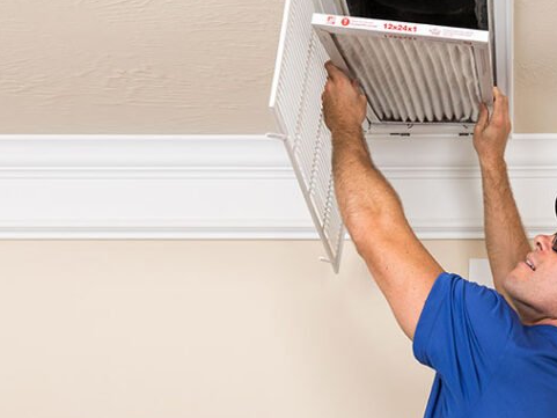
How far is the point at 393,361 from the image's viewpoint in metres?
2.33

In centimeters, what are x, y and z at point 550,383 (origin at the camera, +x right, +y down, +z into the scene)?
(42, 27, 168)

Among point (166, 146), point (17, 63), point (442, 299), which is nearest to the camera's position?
point (442, 299)

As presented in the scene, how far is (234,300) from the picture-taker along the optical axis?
239 cm

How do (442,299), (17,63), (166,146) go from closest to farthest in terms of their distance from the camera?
(442,299) → (17,63) → (166,146)

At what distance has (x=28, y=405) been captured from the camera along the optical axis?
2338 mm

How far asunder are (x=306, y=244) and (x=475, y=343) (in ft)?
2.53

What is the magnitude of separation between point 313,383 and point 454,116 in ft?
2.12

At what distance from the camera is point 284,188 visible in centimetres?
243

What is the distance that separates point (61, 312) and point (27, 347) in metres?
0.11

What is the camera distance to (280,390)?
232cm

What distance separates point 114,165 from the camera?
2.43 metres

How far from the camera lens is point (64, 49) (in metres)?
2.00

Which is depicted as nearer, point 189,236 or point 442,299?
point 442,299

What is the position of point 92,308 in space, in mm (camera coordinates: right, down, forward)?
(-417, 223, 2394)

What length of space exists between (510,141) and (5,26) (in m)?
1.10

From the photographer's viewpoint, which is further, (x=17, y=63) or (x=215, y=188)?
(x=215, y=188)

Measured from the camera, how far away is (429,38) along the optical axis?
171cm

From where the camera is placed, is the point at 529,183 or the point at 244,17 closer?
the point at 244,17

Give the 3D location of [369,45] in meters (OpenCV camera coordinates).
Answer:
(0.16, -0.28, 1.83)

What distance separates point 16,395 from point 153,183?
556mm

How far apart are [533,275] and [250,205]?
2.52 feet

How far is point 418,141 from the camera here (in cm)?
240
